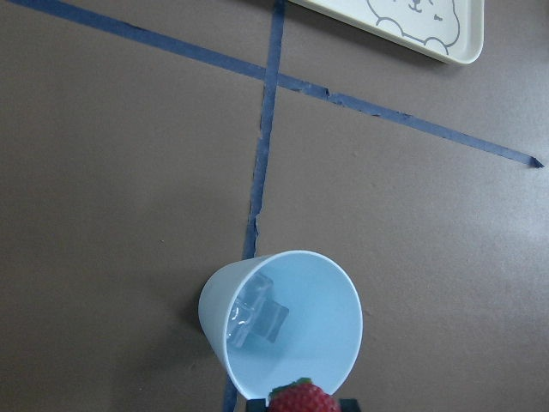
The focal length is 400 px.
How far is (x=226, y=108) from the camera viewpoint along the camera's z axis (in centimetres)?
27.3

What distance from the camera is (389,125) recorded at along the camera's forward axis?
1.103ft

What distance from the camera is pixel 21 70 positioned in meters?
0.222

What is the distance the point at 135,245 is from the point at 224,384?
0.350 feet

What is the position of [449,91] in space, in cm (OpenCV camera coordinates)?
(16.3, -10.9, 37.1)

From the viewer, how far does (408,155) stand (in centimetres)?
34.3

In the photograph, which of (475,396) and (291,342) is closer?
(291,342)

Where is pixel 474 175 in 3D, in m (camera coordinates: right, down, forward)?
(0.190, -0.031, 0.378)

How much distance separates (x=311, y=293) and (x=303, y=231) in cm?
6.7

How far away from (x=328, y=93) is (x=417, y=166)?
0.104 metres

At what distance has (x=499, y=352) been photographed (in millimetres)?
378

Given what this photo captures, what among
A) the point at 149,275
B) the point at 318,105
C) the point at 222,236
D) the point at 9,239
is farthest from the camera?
the point at 318,105

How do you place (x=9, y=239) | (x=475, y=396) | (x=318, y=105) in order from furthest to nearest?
(x=475, y=396)
(x=318, y=105)
(x=9, y=239)

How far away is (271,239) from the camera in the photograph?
0.282 m

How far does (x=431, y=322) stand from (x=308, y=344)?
0.161 metres

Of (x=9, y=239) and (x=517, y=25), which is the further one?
(x=517, y=25)

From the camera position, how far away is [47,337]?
219 mm

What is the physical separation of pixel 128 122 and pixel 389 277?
0.229m

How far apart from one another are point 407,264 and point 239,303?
155 millimetres

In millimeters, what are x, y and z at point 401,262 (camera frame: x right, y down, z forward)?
(106, 45, 332)

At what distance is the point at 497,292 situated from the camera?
1.251 ft

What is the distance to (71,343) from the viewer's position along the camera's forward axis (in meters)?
0.224

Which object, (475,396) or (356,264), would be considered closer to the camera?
(356,264)
